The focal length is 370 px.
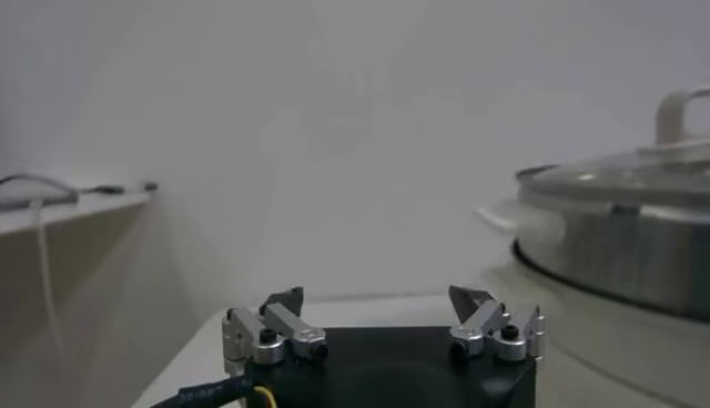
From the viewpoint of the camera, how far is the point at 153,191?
0.604 m

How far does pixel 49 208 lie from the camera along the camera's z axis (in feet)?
1.330

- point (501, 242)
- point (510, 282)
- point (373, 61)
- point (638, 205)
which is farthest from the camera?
point (501, 242)

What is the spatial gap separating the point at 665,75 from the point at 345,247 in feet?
1.868

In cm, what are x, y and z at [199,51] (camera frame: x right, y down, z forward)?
(-25.0, -24.5, 56.8)

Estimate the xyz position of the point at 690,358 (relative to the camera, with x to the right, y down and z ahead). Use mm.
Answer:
(187, 85, 204)

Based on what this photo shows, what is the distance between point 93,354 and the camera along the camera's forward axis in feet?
2.094

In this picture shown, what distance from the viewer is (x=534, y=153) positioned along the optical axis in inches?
23.05

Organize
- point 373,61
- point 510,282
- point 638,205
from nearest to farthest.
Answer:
point 638,205
point 510,282
point 373,61

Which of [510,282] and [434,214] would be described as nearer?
[510,282]

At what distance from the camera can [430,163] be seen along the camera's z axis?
592 mm

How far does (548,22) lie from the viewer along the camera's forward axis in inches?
21.67

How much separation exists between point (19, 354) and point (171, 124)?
1.601ft

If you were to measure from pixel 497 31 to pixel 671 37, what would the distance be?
0.863ft

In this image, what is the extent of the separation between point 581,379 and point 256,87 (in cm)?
55.1

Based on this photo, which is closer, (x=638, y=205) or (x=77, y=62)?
(x=638, y=205)

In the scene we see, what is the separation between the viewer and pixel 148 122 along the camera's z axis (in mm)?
589

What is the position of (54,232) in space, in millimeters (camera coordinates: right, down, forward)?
(-516, 42, 613)

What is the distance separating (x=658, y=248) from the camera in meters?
0.203

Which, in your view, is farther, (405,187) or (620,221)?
(405,187)

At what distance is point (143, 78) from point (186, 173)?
0.536 ft

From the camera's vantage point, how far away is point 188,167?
0.599m

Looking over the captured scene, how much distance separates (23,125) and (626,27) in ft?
3.176
